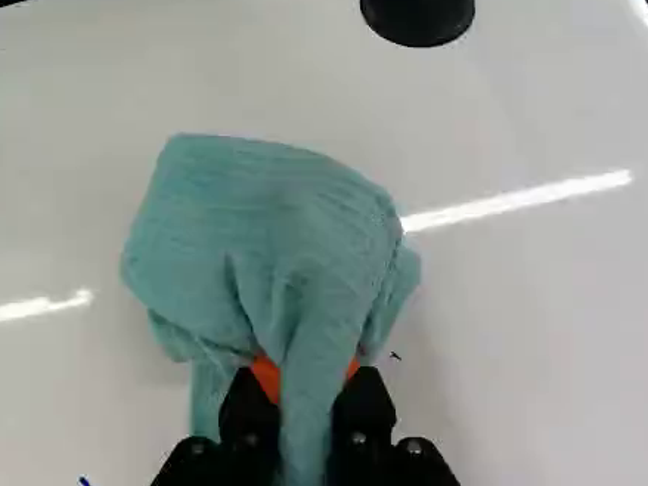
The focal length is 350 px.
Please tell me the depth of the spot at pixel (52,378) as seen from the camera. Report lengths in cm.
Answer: Approximately 18.8 cm.
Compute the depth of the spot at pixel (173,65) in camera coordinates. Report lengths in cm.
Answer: The spot at pixel (173,65) sits about 28.3 cm away.
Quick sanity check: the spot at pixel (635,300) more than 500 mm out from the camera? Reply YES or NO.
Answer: NO
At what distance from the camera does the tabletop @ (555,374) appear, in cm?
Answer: The camera is 20.7 cm from the tabletop @ (555,374).
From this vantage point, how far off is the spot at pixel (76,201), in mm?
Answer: Somewhere near 234 mm.
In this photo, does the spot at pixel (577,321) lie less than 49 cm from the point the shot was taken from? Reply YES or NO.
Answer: YES
